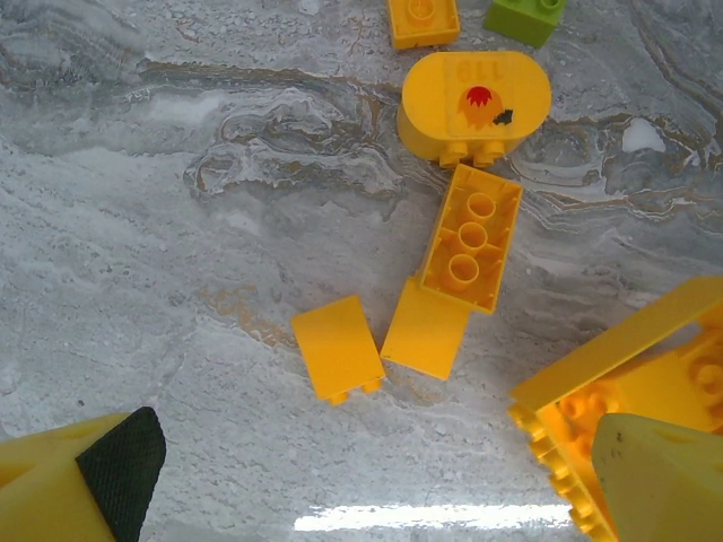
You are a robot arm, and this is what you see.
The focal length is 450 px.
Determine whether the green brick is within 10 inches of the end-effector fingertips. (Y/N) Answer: Y
